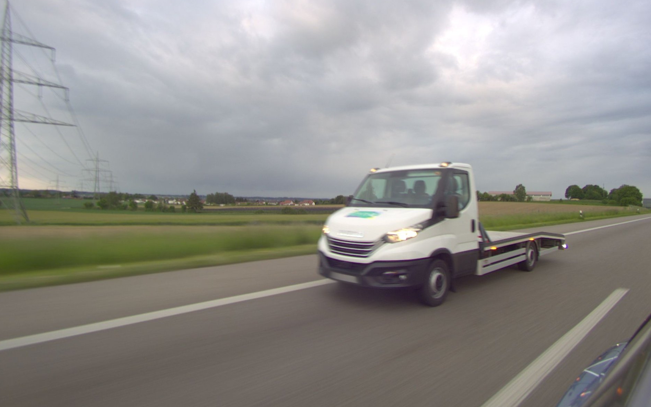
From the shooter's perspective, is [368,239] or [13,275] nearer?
[368,239]

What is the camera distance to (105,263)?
28.1ft

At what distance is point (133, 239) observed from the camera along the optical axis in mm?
11069

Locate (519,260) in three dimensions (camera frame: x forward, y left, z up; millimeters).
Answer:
(7089, -3976, -1126)

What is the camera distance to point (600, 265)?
849 cm

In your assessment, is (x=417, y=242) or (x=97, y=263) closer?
(x=417, y=242)

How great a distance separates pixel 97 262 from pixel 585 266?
11873 millimetres

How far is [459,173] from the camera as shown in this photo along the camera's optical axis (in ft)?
18.5

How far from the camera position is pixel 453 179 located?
222 inches

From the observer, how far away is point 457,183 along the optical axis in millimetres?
5486

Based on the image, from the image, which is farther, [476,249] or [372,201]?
[372,201]

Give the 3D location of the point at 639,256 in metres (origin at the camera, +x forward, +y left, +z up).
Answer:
(10.02, -9.03, -1.46)

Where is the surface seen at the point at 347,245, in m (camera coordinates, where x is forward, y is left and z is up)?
(5.83, -0.38, -0.68)

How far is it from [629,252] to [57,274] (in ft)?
50.4

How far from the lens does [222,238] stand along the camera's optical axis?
1110 cm

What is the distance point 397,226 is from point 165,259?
268 inches

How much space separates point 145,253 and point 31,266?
2402 millimetres

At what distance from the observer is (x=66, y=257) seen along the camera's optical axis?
8115mm

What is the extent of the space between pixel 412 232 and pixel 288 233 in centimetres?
796

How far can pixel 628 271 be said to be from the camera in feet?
25.5

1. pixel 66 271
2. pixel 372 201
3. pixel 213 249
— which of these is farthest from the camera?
pixel 213 249

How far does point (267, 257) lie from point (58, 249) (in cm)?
498

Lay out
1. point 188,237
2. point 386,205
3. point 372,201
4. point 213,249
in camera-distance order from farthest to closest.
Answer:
point 188,237 > point 213,249 > point 372,201 > point 386,205
